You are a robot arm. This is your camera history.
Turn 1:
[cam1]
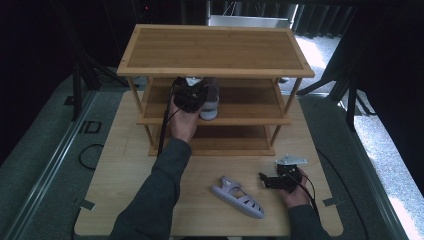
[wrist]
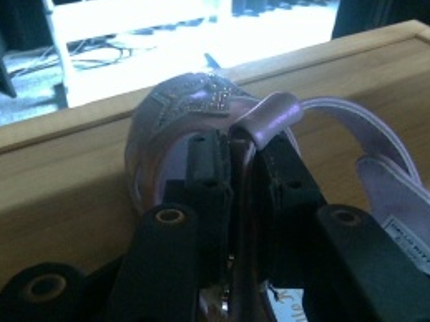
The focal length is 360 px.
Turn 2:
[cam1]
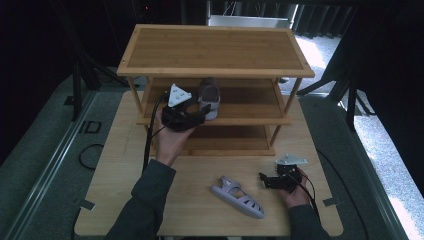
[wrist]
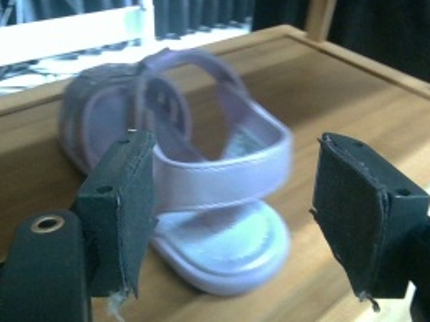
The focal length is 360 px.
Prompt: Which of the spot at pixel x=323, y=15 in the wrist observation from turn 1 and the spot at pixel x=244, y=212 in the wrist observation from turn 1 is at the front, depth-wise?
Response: Of the spot at pixel x=244, y=212 in the wrist observation from turn 1 and the spot at pixel x=323, y=15 in the wrist observation from turn 1, the one nearer the lens is the spot at pixel x=244, y=212 in the wrist observation from turn 1.

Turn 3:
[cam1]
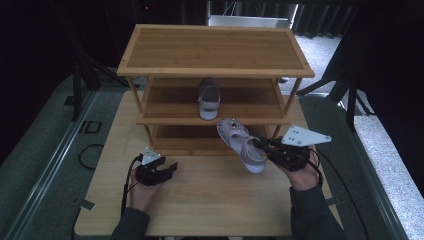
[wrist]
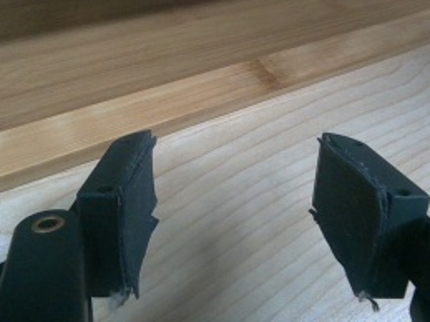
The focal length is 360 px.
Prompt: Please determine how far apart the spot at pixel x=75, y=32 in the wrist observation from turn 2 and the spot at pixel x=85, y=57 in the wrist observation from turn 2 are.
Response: Straight-line distance, the spot at pixel x=75, y=32 in the wrist observation from turn 2 to the spot at pixel x=85, y=57 in the wrist observation from turn 2: 0.373 metres.

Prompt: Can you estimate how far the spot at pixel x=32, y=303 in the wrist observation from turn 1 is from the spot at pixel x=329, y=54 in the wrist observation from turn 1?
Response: A string stretched from the spot at pixel x=329, y=54 in the wrist observation from turn 1 to the spot at pixel x=32, y=303 in the wrist observation from turn 1 would measure 0.276 metres.

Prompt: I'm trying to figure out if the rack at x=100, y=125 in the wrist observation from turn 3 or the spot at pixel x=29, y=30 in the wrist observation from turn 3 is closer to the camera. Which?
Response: Comparing the rack at x=100, y=125 in the wrist observation from turn 3 and the spot at pixel x=29, y=30 in the wrist observation from turn 3, the smaller distance from the camera belongs to the rack at x=100, y=125 in the wrist observation from turn 3.

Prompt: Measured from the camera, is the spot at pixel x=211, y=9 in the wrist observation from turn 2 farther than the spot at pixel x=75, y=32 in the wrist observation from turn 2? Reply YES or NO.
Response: YES

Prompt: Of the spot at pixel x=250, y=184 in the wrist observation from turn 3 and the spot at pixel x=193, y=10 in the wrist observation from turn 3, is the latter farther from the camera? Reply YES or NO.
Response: YES

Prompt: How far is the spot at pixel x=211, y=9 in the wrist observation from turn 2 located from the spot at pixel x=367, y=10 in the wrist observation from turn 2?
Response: Between the spot at pixel x=211, y=9 in the wrist observation from turn 2 and the spot at pixel x=367, y=10 in the wrist observation from turn 2, the distance is 1.272 metres.

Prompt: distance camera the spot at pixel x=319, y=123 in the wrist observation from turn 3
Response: Seen from the camera, the spot at pixel x=319, y=123 in the wrist observation from turn 3 lies at a depth of 0.179 metres.

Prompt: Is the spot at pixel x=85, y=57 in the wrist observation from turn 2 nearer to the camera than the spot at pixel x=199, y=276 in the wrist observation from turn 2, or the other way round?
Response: Looking at the spot at pixel x=199, y=276 in the wrist observation from turn 2 and the spot at pixel x=85, y=57 in the wrist observation from turn 2, the camera sits closer to the spot at pixel x=199, y=276 in the wrist observation from turn 2.

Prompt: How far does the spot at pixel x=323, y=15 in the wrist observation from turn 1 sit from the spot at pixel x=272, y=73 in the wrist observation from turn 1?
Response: As the crow flies, the spot at pixel x=272, y=73 in the wrist observation from turn 1 to the spot at pixel x=323, y=15 in the wrist observation from turn 1 is 2.261 metres.

